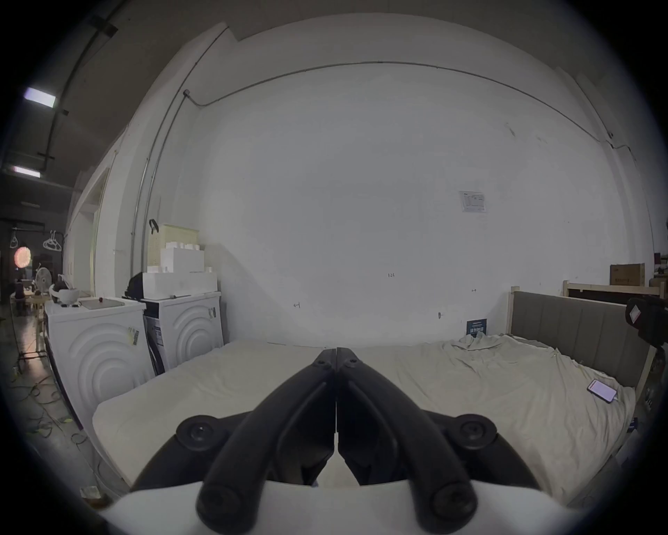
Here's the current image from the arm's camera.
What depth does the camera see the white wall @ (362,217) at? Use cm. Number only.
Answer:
129
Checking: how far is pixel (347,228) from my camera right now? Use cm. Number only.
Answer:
131
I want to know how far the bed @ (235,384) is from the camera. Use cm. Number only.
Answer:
68
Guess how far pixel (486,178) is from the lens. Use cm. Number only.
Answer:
114
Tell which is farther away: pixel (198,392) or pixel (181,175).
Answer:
pixel (181,175)
